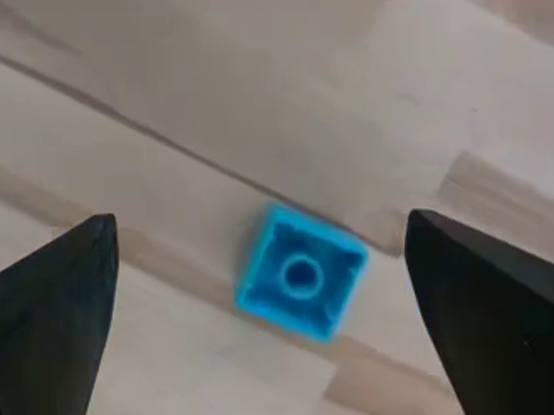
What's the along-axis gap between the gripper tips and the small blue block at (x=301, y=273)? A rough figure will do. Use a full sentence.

Moving straight along its axis, the tool tip reaches the level of the small blue block at (x=301, y=273) after 5 cm.

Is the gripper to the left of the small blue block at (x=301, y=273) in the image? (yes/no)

yes

